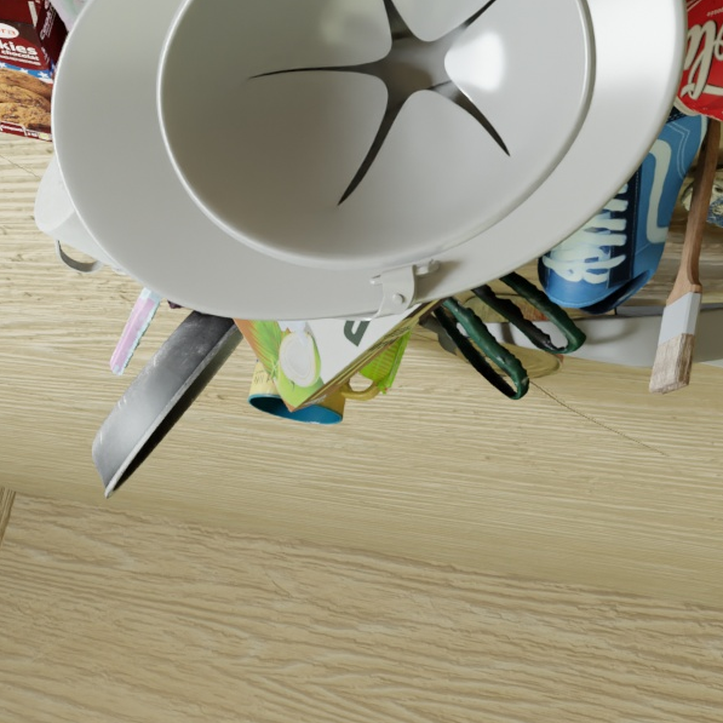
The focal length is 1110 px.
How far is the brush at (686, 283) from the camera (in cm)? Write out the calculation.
Edge pixels: (712, 121), (667, 393)
Real size across the line of sight ~ 13.7 cm
Apparent size = sqrt((712 - 667)**2 + (393 - 121)**2) = 276 px
Distance = focal length * real size / apparent size = 1110 * 13.7 / 276 = 55.1 cm
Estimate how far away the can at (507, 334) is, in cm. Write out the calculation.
Edge pixels: (468, 292), (547, 377)
Real size across the line of sight ~ 9.4 cm
Apparent size = sqrt((547 - 468)**2 + (377 - 292)**2) = 116 px
Distance = focal length * real size / apparent size = 1110 * 9.4 / 116 = 89.9 cm
